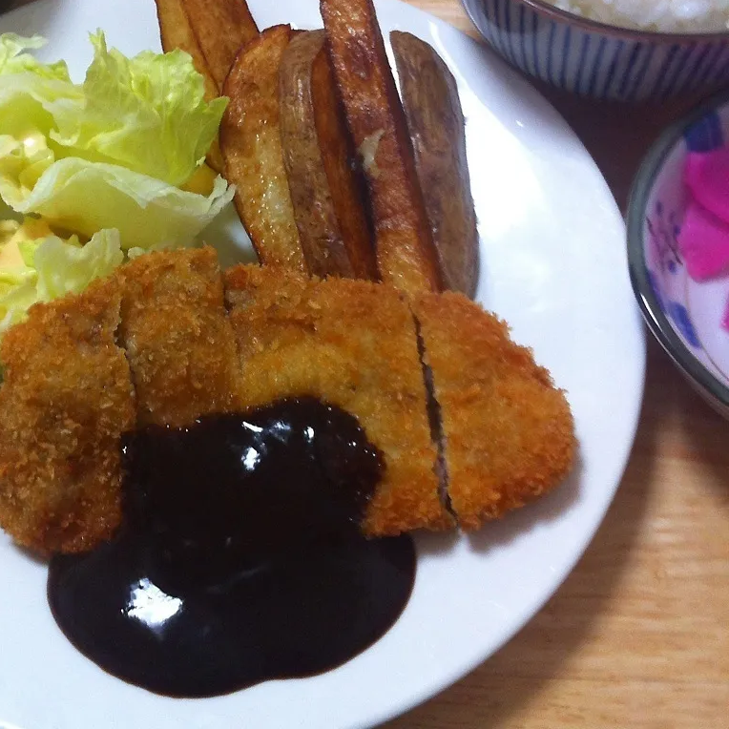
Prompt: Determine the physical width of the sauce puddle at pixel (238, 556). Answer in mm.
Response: Around 91 millimeters

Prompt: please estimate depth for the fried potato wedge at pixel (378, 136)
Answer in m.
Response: Around 0.401 meters

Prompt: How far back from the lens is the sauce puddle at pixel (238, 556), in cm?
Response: Around 35.0 centimeters

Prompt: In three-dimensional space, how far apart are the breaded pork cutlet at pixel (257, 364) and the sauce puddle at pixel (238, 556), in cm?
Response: Around 5.2 centimeters

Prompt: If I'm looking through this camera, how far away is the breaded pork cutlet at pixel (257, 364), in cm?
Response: Around 36.7 centimeters

